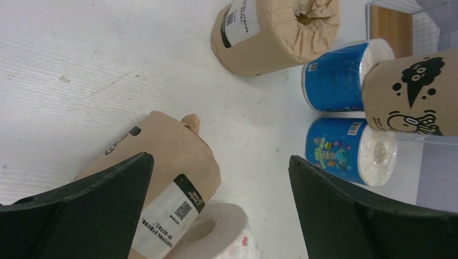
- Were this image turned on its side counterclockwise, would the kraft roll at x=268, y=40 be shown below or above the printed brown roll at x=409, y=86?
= below
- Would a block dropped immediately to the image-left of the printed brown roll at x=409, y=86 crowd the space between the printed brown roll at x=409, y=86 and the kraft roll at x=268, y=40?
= yes
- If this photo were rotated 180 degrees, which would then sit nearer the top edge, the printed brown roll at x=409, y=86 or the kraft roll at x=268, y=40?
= the printed brown roll
